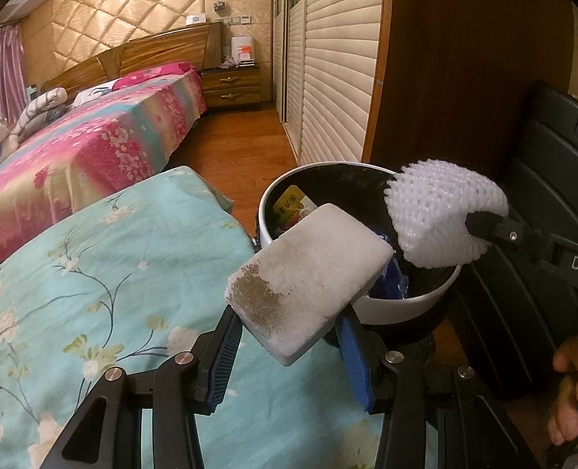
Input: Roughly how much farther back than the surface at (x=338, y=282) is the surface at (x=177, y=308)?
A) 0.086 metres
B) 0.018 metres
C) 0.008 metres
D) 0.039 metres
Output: A
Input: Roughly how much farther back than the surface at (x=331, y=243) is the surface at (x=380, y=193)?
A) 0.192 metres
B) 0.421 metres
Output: A
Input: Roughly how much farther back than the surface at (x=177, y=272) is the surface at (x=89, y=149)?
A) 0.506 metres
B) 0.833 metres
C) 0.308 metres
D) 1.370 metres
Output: C
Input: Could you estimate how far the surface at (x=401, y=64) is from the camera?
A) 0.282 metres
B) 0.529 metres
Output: A
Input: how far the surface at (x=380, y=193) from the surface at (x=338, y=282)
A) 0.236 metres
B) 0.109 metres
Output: A
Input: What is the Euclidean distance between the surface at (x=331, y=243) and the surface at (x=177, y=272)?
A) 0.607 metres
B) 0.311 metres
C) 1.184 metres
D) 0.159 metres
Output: D
